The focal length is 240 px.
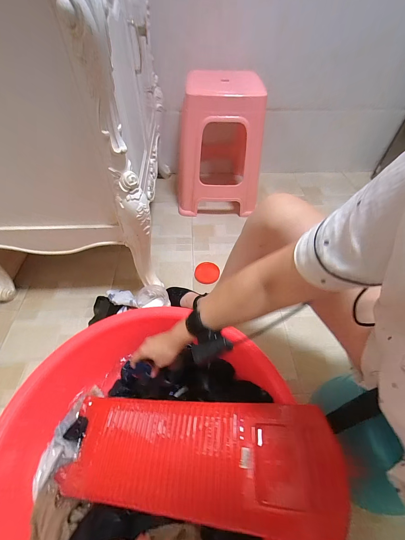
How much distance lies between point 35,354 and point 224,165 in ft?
3.92

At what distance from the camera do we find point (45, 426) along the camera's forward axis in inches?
22.01

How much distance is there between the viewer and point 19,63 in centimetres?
37.3

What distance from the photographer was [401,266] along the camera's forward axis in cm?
19.1

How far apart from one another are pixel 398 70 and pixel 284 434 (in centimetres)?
156.8

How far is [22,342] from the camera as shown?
75.7cm

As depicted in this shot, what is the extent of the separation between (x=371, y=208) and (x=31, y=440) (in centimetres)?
73.9

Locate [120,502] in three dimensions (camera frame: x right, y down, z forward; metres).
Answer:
(-0.155, 0.443, 0.465)

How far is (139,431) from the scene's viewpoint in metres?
0.54

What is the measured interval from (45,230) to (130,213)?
272mm

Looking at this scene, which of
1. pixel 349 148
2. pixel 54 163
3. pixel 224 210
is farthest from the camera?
pixel 349 148

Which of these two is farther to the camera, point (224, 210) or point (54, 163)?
point (224, 210)

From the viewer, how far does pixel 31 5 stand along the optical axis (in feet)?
1.09

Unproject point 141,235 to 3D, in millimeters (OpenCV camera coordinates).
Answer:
(-161, -91, 640)

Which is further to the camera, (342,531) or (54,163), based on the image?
(54,163)

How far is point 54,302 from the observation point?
2.765 feet

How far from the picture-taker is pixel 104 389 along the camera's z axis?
2.176 ft

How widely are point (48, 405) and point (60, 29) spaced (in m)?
0.71

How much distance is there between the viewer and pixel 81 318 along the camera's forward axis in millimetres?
824

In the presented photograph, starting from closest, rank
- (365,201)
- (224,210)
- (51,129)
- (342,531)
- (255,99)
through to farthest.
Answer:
(365,201)
(342,531)
(51,129)
(255,99)
(224,210)

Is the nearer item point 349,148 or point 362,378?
point 362,378

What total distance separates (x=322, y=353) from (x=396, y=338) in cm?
55.4

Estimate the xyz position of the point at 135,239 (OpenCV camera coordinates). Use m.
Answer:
(-0.180, -0.082, 0.659)
